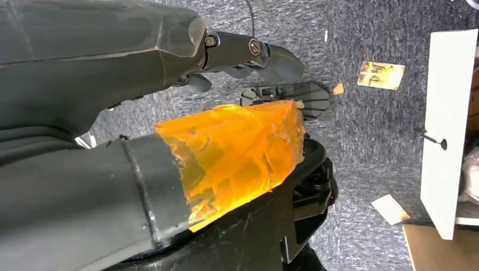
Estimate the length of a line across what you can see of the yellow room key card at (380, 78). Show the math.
True size ≈ 5.4 cm
Edges: (379, 87), (382, 63)
Size in pixels = √((382 - 379)² + (87 - 63)²) = 24 px
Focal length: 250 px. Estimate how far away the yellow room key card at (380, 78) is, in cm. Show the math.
Distance = focal length × true size / size in pixels = 250 × 5.4 / 24 = 56.2 cm
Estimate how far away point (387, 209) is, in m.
0.672
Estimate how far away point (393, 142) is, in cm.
60.2
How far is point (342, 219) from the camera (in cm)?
73.9
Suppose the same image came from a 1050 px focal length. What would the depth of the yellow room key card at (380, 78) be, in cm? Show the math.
Distance = focal length × true size / size in pixels = 1050 × 5.4 / 24 = 236.2 cm
